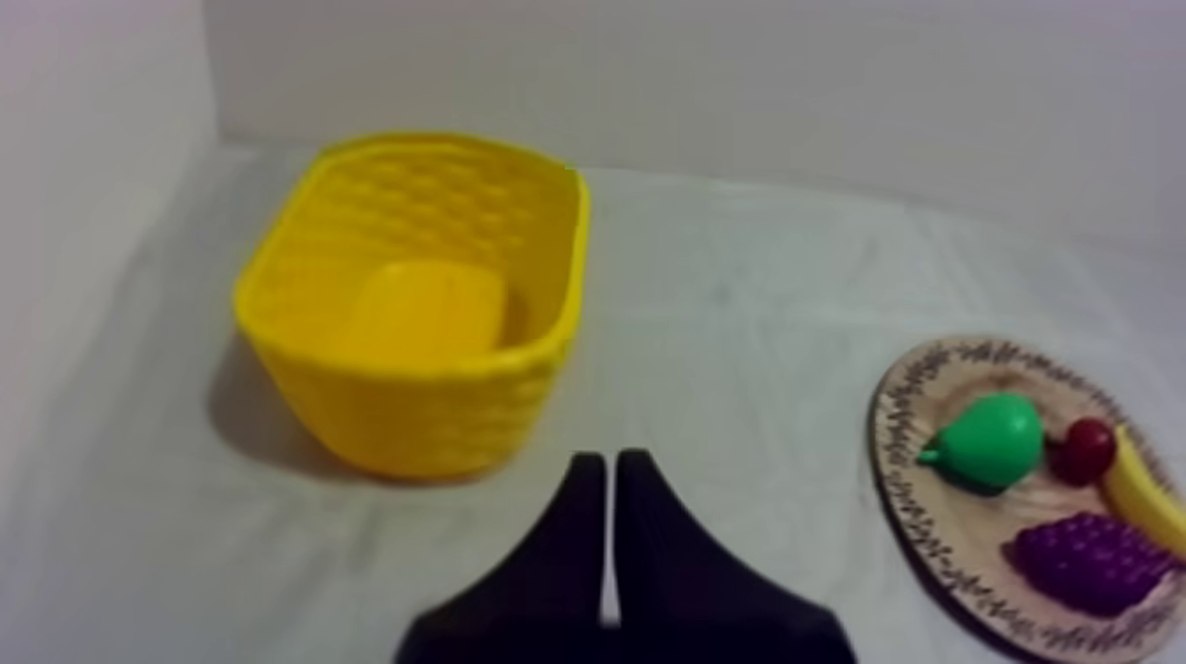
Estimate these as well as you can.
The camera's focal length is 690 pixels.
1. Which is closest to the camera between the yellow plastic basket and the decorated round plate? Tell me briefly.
The decorated round plate is closer.
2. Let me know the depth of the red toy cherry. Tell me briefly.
It's about 43.0 centimetres away.
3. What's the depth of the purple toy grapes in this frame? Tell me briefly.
It's 34.2 centimetres away.
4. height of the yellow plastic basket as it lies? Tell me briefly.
It stands 11.6 centimetres high.
